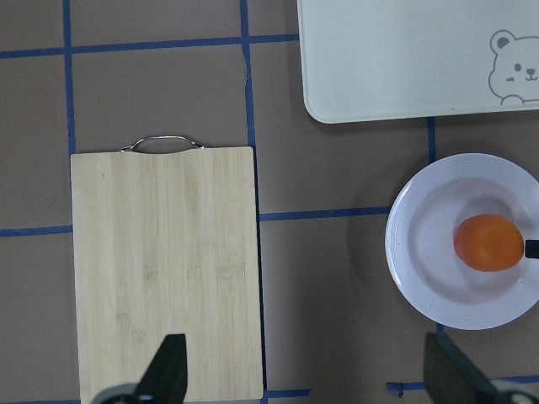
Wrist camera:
Where in the image do you see a bamboo cutting board, and how far from the camera (in centimetres)? (Use null if it's out of view.)

column 164, row 269, 52 centimeters

